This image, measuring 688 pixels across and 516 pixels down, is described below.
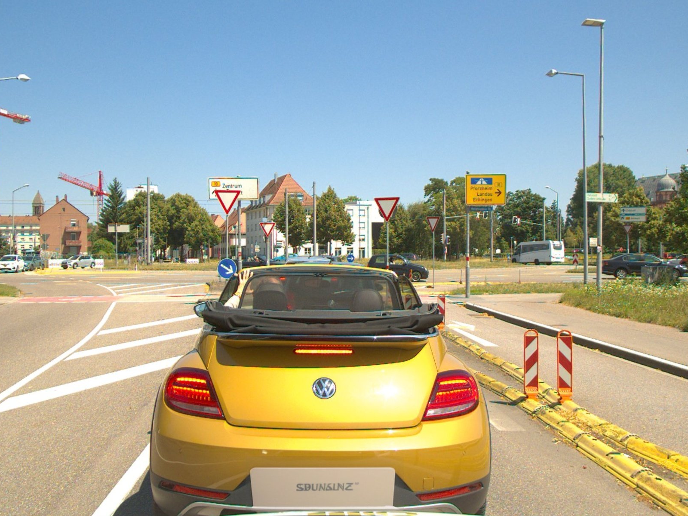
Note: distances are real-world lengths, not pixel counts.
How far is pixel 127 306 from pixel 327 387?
64.3 ft

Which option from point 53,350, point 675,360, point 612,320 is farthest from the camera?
point 612,320

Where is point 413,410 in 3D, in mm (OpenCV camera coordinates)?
(331, 689, 3305)

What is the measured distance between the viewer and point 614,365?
33.6ft

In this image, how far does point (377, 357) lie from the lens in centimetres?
347

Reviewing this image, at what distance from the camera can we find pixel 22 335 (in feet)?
46.6

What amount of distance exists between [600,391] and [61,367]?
7.15 m

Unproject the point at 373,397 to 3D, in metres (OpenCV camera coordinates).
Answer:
(0.14, 0.62, 3.25)

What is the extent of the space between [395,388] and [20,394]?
6.01 metres

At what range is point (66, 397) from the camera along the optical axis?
761 centimetres

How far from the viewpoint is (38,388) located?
8151 millimetres

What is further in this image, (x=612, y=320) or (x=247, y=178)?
(x=247, y=178)

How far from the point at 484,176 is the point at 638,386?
18.0 m

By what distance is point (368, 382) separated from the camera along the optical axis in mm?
3323

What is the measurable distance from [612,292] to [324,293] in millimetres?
17088

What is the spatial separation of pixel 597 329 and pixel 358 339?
11.6m

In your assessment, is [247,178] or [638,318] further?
[247,178]

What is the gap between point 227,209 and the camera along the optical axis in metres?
21.1

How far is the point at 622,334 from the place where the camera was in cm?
1287

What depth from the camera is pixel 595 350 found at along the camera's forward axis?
11.9m

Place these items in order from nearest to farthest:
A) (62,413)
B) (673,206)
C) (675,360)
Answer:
(62,413), (675,360), (673,206)

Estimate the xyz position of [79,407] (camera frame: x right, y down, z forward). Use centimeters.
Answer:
(-271, 146, 705)

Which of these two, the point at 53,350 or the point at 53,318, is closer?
the point at 53,350
